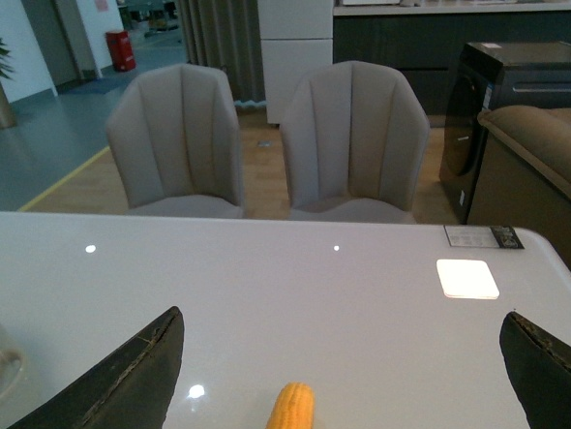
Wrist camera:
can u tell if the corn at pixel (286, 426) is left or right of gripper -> From the hand's current position, the corn at pixel (286, 426) is to the left.
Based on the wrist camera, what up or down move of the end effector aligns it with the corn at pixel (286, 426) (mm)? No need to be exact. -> Measured in the wrist cam image, the corn at pixel (286, 426)'s vertical distance from the end effector's aim line is 276 millimetres down.
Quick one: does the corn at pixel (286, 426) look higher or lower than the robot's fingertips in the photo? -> The corn at pixel (286, 426) is lower in the photo.
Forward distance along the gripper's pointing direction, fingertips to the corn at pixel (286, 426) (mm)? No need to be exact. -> Moving straight along its axis, the tool tip reaches the level of the corn at pixel (286, 426) after 154 millimetres.
